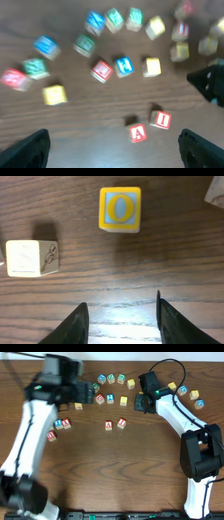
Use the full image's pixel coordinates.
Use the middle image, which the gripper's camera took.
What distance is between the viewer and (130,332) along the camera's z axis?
146 millimetres

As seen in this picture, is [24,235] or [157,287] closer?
[157,287]

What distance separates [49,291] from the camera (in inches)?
6.29

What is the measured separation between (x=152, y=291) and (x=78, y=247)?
0.270ft

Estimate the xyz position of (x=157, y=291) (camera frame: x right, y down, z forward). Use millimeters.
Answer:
(42, 29, 138)

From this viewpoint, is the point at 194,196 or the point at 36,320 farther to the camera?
the point at 36,320

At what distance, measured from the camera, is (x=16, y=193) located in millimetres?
158

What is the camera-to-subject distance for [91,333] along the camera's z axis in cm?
15.4

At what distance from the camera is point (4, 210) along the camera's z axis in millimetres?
162

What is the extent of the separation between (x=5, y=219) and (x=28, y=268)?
7.5cm

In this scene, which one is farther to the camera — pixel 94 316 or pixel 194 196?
pixel 94 316

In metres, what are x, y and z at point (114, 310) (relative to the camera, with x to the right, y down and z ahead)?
(0.003, 0.049, 0.148)

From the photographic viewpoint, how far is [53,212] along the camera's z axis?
152 millimetres

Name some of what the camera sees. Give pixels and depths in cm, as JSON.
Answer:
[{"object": "plain cream wooden cube", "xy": [31, 259], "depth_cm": 12.6}]

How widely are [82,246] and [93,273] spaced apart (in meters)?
0.029

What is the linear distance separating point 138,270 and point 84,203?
0.268 ft

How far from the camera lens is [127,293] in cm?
14.4

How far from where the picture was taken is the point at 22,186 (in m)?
0.156
